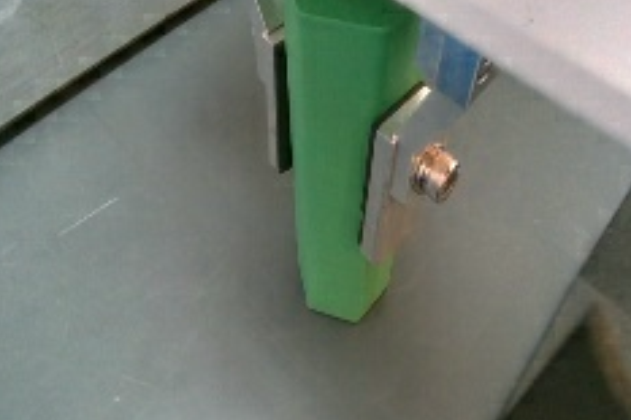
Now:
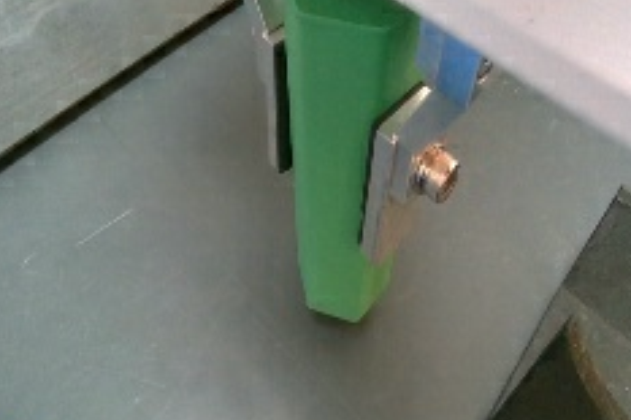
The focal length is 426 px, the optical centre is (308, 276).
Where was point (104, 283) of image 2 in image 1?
[86, 274]
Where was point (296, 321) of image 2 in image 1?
[289, 314]
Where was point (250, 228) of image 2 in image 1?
[241, 217]
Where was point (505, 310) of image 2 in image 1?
[515, 302]
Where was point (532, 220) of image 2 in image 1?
[544, 206]
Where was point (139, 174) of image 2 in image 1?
[126, 161]
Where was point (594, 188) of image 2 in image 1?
[612, 172]
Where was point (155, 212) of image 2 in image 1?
[142, 200]
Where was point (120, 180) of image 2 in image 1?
[106, 167]
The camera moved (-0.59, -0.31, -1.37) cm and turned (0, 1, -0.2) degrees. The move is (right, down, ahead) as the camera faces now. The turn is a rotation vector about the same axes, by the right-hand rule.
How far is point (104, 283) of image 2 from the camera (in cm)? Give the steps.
Same point in image 1: (86, 274)
Lens distortion: small
With the camera's turn undone = (86, 274) rotated by (0, -1, 0.2) degrees = (76, 273)
Disparity in x = 76 − 104 = -28 px
Pixels from centre = 76 − 308 = -232 px
Depth = (focal length × move right − pixels from centre × move ahead) ÷ disparity = (426 × (-0.59) − (-232) × (-1.37)) ÷ (-28) = (-251.34 − 317.84) ÷ (-28) = -569.18 ÷ (-28) = 20.3 cm
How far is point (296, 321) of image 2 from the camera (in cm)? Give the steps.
Same point in image 1: (289, 314)
Lens distortion: small, but non-square pixels can throw off triangulation
Depth by eye ≈ 19.3 cm
